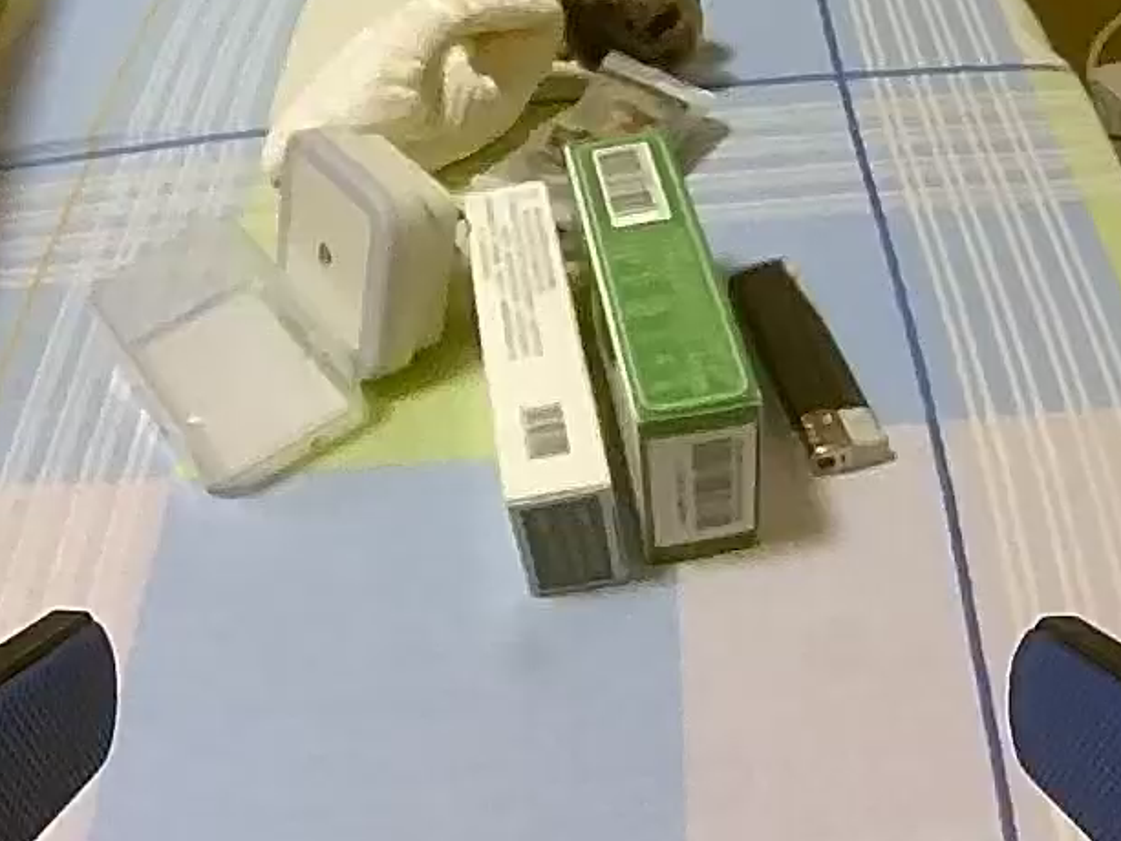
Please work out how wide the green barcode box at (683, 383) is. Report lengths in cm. 3.3cm
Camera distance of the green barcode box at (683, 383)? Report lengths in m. 0.326m
